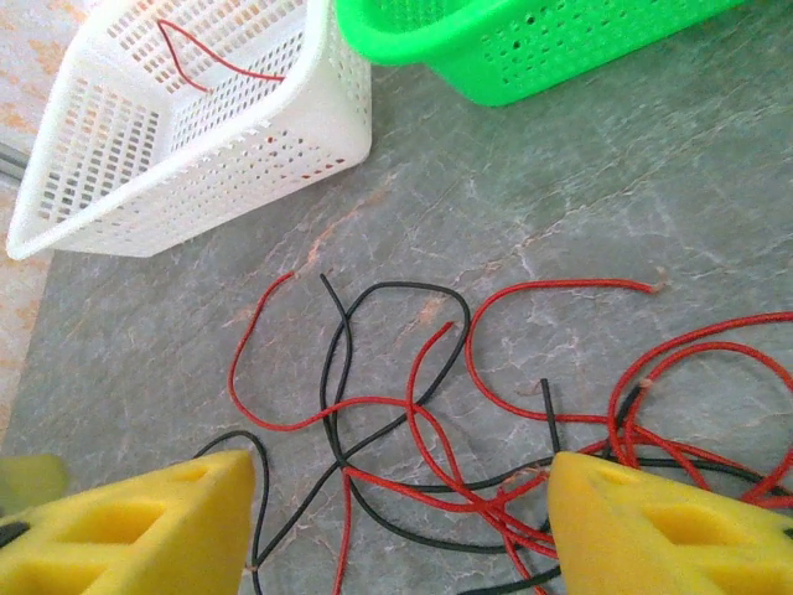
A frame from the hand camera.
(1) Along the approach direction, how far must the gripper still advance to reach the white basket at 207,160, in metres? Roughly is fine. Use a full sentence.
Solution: In the gripper's forward direction, the gap from the tips to the white basket at 207,160 measures 0.22 metres.
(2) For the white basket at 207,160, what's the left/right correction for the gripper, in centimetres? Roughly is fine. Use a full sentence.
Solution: The arm's lateral step to align the jaws with the white basket at 207,160 is 12 centimetres left.
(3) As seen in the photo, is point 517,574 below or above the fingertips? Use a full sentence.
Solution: Point 517,574 appears below the fingertips in the photo.
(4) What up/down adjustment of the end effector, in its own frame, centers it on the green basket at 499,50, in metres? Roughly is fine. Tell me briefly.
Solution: Go 0.08 metres up.
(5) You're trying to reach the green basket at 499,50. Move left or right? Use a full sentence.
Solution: To line up with the green basket at 499,50, the gripper must shift right.
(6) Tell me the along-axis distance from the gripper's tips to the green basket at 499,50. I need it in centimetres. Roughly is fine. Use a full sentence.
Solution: The green basket at 499,50 lies ahead of the gripper tips, along the gripper axis, by 19 centimetres.
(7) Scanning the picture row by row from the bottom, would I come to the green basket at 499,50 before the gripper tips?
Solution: No.
